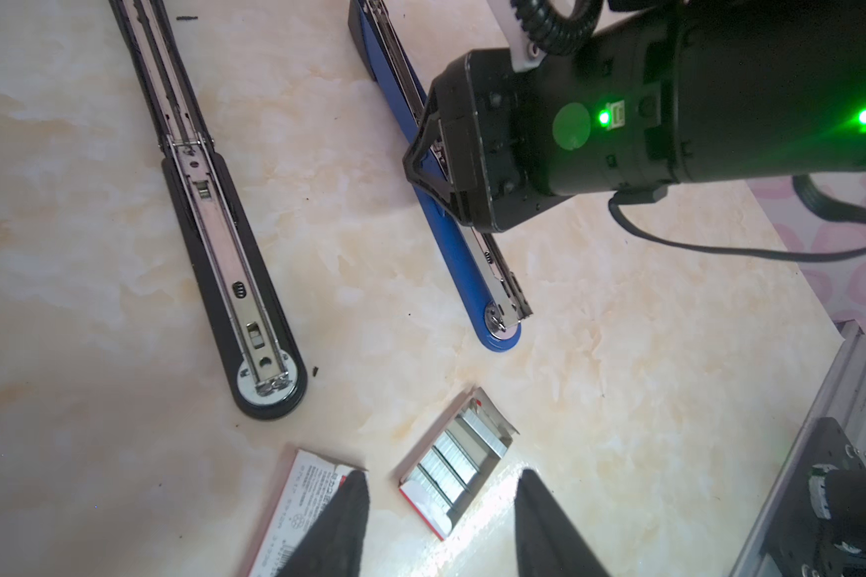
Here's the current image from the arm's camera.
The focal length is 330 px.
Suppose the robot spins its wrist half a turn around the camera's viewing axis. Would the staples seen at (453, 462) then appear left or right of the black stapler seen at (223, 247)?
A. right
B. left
B. left
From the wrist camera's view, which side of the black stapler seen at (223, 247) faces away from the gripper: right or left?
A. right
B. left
B. left
